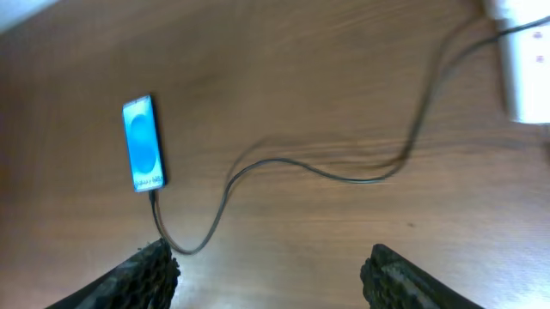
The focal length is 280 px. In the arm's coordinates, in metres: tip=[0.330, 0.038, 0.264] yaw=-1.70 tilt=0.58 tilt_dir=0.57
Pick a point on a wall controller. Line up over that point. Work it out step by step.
Wall controller: pixel (526, 44)
Spot straight below the gripper: (359, 182)
Offset right in the image: about 0.156 m
Offset up in the image: about 0.142 m
Image right, in the arm's axes = (cos(yaw), sin(yaw)) = (cos(-1.70), sin(-1.70)) = (-0.129, -0.992)
Image up, in the arm's axes = (-sin(yaw), cos(yaw)) = (0.992, -0.129)
Move = offset right * image right + offset up * image up = 0.156 * (-0.129, -0.992) + 0.142 * (0.992, -0.129) = (0.121, -0.173) m
Target = tip + move = (0.330, 0.038) + (0.121, -0.173) = (0.451, -0.135) m
Length of the move = sqrt(0.121^2 + (-0.173)^2) = 0.211 m
Lined up already (within 0.02 m)? 0.211 >= 0.02, so no
